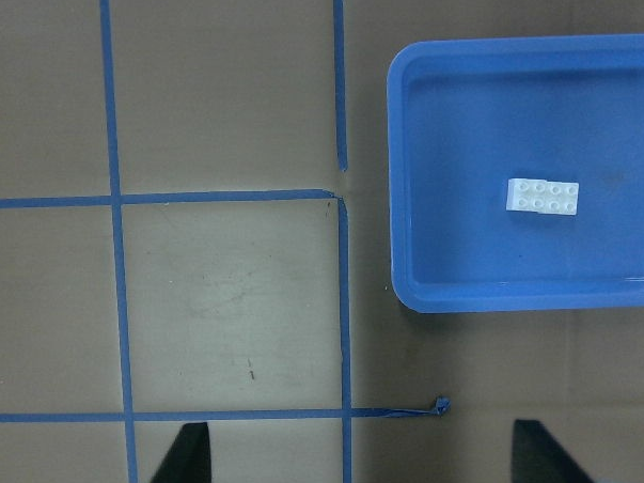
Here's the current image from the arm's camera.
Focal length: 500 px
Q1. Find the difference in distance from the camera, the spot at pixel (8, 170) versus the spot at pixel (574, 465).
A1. That's about 0.413 m.

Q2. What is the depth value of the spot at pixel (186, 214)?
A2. 0.529 m from the camera.

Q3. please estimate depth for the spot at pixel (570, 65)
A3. It's roughly 0.502 m from the lens.

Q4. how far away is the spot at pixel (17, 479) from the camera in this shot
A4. 0.555 m.

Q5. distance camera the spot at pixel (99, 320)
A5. Around 0.539 m.

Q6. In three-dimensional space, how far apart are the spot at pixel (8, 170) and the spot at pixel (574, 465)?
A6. The distance is about 0.586 m.

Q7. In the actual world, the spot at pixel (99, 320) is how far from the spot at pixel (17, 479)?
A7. The distance is about 0.211 m.

